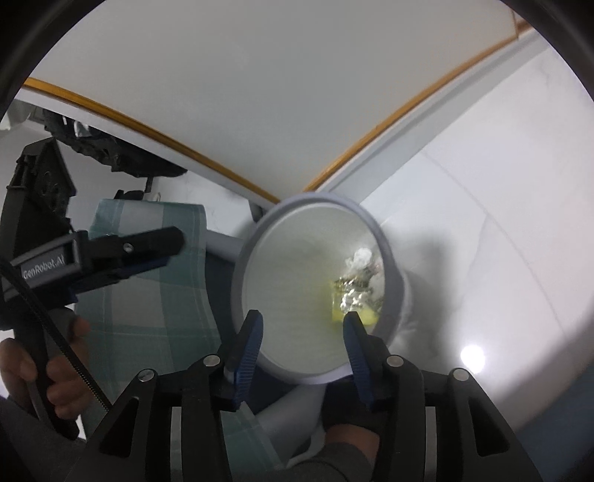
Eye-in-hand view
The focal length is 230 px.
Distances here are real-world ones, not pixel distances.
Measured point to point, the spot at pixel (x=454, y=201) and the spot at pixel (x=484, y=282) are 0.15 m apart.
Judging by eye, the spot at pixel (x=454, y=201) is 0.33 m from the camera.
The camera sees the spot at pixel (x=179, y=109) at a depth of 0.20 m.
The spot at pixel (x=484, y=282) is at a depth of 0.28 m.
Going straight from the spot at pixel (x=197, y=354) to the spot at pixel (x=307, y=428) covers 0.21 m.
